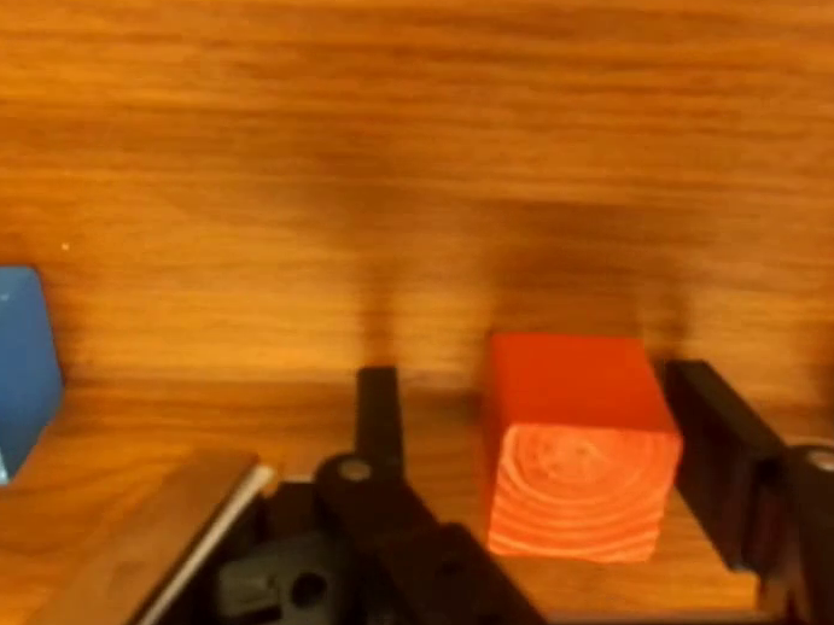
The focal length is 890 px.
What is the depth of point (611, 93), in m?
0.149
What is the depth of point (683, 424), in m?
0.157
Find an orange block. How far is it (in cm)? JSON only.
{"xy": [583, 442], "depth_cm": 14.5}
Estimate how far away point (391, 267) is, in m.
0.167
